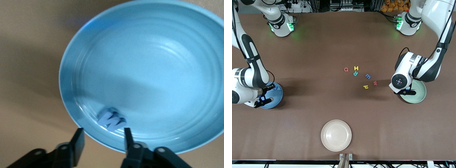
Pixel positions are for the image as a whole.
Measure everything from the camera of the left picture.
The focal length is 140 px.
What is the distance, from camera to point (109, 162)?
267 mm

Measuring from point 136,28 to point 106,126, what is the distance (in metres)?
0.14

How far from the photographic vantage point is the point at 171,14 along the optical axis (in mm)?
114

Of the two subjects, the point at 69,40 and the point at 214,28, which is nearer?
the point at 214,28

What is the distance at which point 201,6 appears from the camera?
0.12 meters

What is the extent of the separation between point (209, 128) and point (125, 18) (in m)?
0.16

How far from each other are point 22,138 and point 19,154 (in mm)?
72

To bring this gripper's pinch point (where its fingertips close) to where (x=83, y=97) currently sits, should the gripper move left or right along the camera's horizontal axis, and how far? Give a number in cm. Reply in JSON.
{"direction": "left", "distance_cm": 2.8}

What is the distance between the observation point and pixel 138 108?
0.588 feet

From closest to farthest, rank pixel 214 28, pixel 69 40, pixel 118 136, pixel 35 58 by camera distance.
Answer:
pixel 214 28 → pixel 69 40 → pixel 35 58 → pixel 118 136

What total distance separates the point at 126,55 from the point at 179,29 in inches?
2.17

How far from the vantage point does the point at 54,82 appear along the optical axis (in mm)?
190

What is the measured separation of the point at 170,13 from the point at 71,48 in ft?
0.32

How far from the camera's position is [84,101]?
184 mm

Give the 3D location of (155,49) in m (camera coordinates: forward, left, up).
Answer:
(0.138, -0.044, 0.036)

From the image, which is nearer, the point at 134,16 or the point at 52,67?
the point at 134,16

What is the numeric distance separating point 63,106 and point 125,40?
0.453 feet

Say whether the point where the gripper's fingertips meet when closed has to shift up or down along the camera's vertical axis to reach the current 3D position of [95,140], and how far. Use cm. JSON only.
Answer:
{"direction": "down", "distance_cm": 2.1}

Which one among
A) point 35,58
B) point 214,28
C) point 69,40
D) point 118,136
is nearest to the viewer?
point 214,28

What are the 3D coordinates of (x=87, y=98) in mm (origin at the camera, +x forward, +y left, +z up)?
(182, 34, -19)

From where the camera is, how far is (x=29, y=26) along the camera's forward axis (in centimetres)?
15.6

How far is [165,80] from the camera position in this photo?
15.4 cm

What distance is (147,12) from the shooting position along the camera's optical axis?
11.6cm

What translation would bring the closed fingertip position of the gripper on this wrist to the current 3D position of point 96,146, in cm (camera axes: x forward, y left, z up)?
(8.3, 1.9, -5.3)

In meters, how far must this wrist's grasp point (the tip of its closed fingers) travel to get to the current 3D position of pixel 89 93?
0.05

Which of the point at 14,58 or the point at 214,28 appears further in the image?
the point at 14,58

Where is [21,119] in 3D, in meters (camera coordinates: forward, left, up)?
(0.246, 0.167, -0.065)
